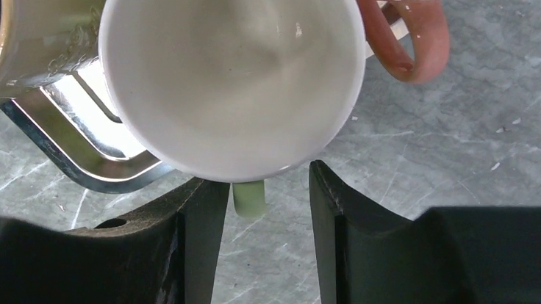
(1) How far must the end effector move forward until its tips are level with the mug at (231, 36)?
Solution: Approx. 0.037m.
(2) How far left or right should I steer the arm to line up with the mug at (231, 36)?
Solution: Left by 0.016m.
